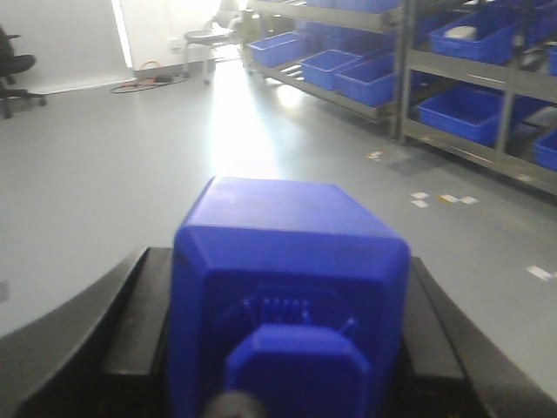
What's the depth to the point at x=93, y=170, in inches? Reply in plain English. From the viewpoint of this photo, the point at x=93, y=170 is 101.8in away.
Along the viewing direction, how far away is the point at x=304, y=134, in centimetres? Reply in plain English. Along the camera's viewing axis, the point at x=304, y=134 is 290.4cm out.
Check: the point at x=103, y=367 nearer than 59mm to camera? No
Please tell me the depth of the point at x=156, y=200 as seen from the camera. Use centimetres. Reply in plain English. The depth of the point at x=156, y=200 is 221.8cm.
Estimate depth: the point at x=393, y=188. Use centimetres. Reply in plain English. Looking through the camera, the point at x=393, y=188 is about 219.2cm away.
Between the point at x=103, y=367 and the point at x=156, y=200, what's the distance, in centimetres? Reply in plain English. A string stretched from the point at x=103, y=367 to the point at x=156, y=200 would measure 221.2cm.
